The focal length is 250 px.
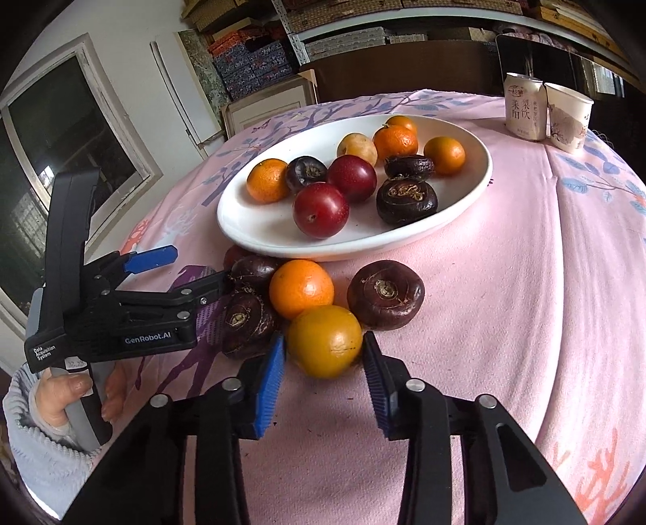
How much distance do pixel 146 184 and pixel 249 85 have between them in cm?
84.5

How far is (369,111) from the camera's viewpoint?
387 millimetres

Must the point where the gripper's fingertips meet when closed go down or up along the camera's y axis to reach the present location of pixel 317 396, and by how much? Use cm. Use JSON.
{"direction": "down", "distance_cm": 2.7}

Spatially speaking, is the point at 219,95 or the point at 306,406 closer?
the point at 306,406

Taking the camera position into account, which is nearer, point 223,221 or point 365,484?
point 365,484

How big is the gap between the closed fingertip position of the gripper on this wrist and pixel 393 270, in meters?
0.05

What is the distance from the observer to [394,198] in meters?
0.15

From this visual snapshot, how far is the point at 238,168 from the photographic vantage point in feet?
1.27

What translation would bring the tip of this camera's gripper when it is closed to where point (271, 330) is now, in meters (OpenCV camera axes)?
(-0.032, -0.005, 0.009)

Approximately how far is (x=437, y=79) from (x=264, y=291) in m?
1.13

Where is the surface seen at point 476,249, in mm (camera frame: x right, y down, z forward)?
(101, -17, 144)

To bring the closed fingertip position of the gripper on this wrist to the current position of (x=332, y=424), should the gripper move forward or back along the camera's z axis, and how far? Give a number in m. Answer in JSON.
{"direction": "back", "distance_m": 0.022}

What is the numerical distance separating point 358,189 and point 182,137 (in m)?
1.46

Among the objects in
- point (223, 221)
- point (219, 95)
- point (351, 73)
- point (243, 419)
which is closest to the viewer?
point (243, 419)

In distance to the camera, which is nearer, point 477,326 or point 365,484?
point 365,484

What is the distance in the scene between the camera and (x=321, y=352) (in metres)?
0.10

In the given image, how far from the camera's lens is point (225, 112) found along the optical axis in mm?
1201

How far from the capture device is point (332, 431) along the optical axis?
0.10m

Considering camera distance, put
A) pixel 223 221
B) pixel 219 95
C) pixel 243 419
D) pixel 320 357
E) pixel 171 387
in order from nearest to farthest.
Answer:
1. pixel 243 419
2. pixel 320 357
3. pixel 171 387
4. pixel 223 221
5. pixel 219 95

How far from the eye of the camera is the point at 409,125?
0.22 metres

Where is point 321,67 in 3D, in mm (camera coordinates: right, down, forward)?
(-15, -998, 884)

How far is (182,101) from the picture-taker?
1007mm

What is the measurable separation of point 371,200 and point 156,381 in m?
0.23

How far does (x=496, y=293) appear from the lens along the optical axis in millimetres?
120

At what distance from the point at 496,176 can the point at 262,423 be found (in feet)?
0.84

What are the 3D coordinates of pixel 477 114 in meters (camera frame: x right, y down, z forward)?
(0.250, -0.265, 0.287)

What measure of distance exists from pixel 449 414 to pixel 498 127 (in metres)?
0.38
